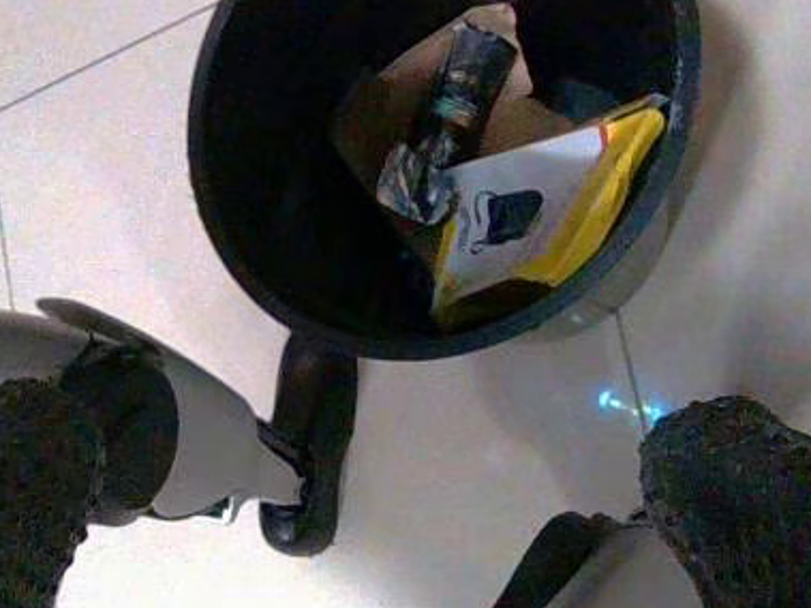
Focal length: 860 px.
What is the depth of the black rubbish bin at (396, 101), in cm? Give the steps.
True size ≈ 25.4 cm
Opposite edges: (191, 101), (694, 101)
Size in pixels = 694 - 191 = 503 px
Depth = focal length · true size / size in pixels = 860 · 25.4 / 503 = 43.4 cm
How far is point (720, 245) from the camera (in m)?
0.560
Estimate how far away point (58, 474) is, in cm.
9.3
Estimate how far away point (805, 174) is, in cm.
54.1
